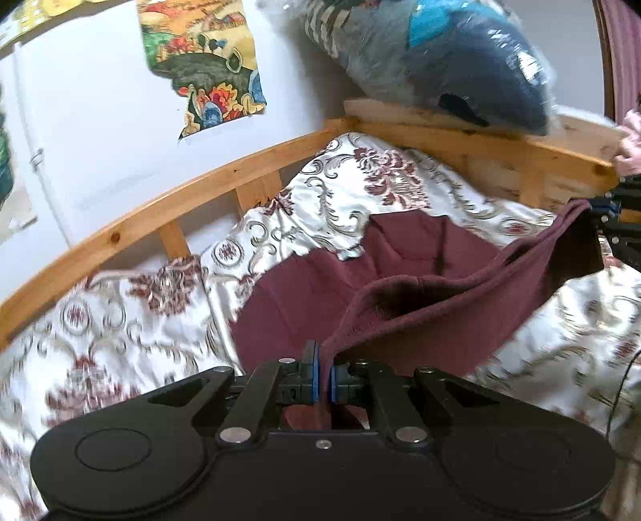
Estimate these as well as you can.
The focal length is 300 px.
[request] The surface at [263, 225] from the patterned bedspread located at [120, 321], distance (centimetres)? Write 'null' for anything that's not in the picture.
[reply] 34.0 cm
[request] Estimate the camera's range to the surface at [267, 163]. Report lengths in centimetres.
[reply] 63.5 cm
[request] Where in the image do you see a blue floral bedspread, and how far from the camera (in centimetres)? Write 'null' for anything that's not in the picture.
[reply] null
